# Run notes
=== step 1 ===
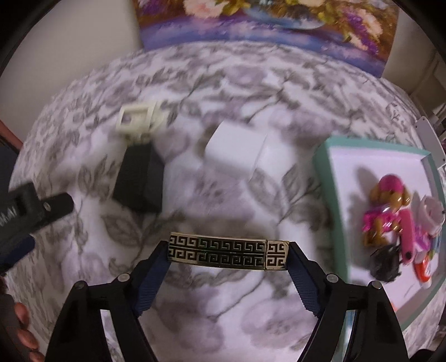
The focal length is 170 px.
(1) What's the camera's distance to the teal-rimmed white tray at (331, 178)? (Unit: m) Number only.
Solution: 0.120
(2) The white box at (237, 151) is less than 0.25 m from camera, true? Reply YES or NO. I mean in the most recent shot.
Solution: YES
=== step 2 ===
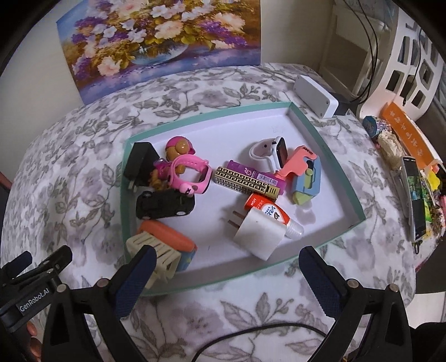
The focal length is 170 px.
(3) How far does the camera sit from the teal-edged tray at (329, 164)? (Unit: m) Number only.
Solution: 0.215
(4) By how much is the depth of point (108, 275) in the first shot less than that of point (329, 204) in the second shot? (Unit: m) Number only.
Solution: 0.076
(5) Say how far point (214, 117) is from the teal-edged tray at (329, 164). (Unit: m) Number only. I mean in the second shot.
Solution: 0.191
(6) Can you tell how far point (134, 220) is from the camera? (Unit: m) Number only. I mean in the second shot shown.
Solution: 0.201
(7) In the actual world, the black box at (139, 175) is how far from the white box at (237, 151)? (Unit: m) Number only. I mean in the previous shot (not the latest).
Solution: 0.077
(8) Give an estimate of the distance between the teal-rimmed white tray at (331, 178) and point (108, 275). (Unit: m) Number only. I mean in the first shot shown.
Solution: 0.222
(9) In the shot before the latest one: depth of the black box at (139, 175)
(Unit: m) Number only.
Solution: 0.114
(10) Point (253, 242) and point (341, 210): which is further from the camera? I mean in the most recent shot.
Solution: point (341, 210)
